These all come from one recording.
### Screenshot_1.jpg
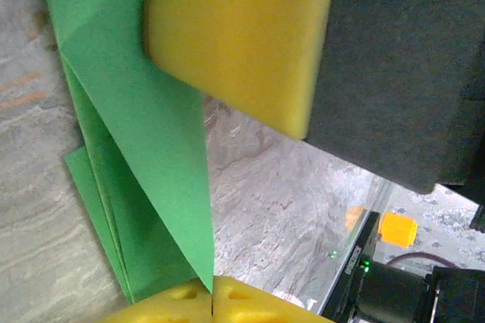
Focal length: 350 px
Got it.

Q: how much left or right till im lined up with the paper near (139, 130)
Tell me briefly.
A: 17 mm to the left.
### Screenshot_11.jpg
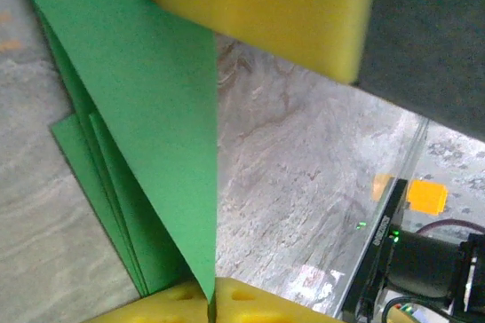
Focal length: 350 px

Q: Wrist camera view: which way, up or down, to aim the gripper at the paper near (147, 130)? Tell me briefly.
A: Camera frame says up.
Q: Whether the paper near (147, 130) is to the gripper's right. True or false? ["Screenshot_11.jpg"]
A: false
